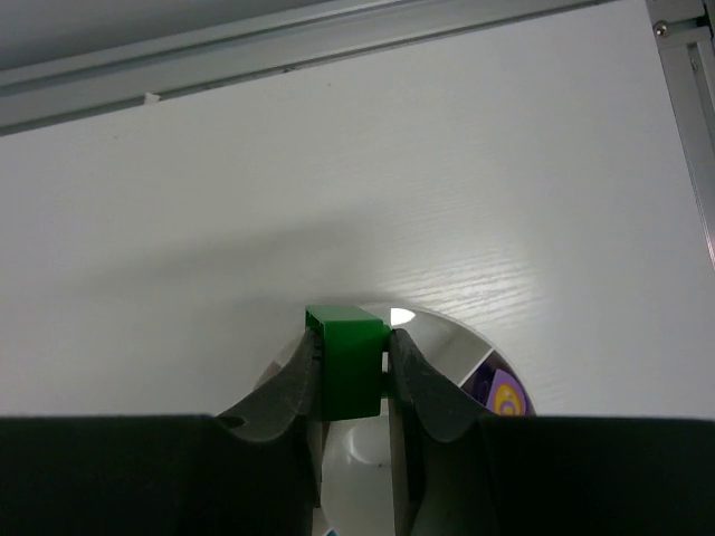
Q1. How much distance separates the camera from point (361, 107)? Roughly is fine.
A1. Approx. 31 centimeters

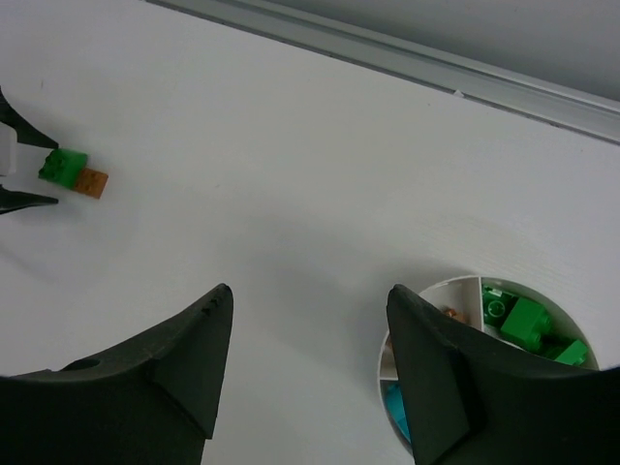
Q2. How much distance separates the camera from point (125, 356)? Roughly is fine.
A2. Approx. 8 centimeters

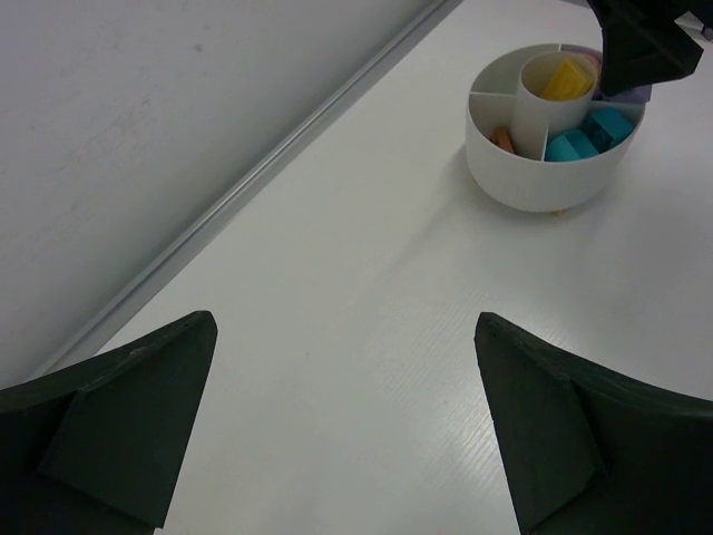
Q3. How much distance separates the camera from point (567, 190)? Roughly is fine.
A3. Approx. 38 centimeters

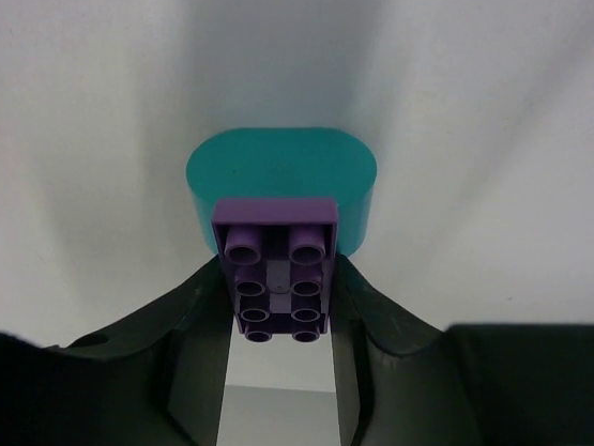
Q4. How much distance separates the camera from point (315, 372)? Roughly is fine.
A4. Approx. 33 centimeters

